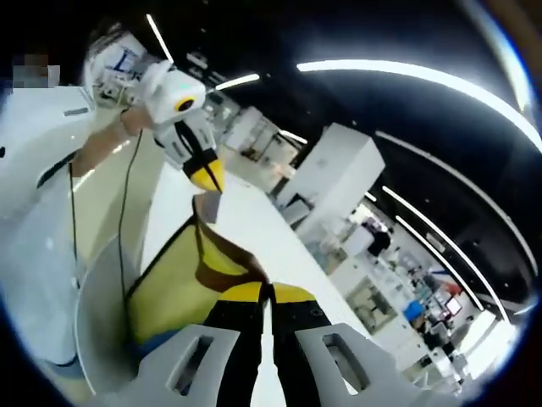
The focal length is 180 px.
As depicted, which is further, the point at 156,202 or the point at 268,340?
the point at 156,202

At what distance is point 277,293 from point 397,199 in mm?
5695

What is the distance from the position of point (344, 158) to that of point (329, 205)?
878 millimetres

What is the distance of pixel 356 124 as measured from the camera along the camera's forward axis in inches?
115.53

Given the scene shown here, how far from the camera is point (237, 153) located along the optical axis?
587.9cm

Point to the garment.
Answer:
[165, 297]

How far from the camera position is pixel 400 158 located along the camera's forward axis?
9.057ft

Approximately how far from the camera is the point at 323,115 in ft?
11.672

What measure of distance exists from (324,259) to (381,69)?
9.424ft

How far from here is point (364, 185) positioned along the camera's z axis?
3.165m

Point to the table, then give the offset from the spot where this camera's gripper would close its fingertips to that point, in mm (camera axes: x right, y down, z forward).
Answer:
(246, 229), offset (-144, 101, 962)

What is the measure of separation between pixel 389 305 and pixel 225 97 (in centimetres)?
711.3

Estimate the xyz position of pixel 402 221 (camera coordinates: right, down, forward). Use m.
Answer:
(4.818, 0.637, 5.077)

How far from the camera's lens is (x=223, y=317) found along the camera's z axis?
2.71 inches

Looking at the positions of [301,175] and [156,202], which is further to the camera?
[301,175]

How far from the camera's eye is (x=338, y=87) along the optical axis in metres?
2.357

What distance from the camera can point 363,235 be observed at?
233.1cm

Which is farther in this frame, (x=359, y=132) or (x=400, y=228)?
(x=400, y=228)

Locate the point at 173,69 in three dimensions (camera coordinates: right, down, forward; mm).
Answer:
(-120, -171, 156)
